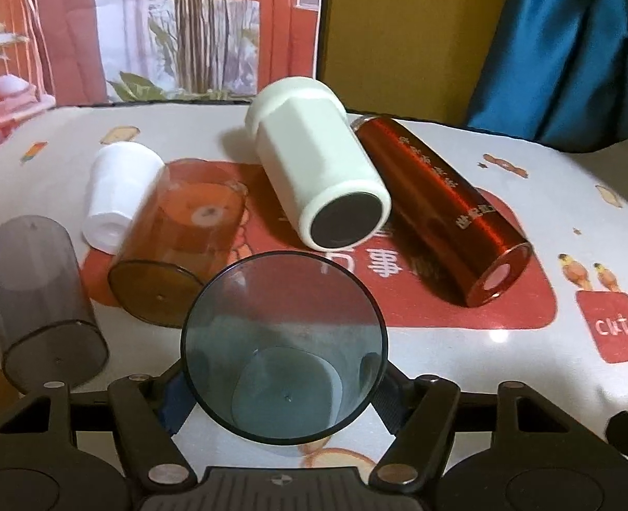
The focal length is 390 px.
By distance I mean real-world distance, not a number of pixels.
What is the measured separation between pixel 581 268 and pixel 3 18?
883mm

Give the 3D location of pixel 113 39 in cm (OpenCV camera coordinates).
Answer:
(-32.6, -36.5, 50.7)

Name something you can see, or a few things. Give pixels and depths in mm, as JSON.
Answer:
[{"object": "large white cup", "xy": [321, 174], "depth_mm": 237}, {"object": "small white cup", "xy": [120, 200], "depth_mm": 227}, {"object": "amber cup", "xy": [180, 248], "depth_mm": 189}, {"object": "translucent blue-grey cup", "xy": [285, 347], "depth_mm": 122}, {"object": "red metallic bottle", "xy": [439, 210], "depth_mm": 256}, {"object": "smoky grey cup", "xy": [40, 298], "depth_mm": 151}]

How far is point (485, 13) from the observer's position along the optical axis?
397 mm

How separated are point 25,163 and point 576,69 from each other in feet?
2.21

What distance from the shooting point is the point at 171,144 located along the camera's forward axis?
36.6 cm

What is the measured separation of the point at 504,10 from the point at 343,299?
1.484ft

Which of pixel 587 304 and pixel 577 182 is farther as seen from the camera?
pixel 577 182

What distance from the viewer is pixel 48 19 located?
1.440 feet

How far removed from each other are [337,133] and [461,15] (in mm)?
341

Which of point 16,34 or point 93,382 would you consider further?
point 16,34

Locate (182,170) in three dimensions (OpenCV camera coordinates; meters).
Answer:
(-0.083, -0.055, 0.234)

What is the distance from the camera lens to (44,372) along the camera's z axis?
15.4cm

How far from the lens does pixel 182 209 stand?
0.21 meters

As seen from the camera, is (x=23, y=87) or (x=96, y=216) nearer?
(x=96, y=216)

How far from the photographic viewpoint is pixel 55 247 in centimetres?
18.2

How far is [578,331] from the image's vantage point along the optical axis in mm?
246

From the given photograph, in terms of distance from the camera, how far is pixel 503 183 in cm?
38.2
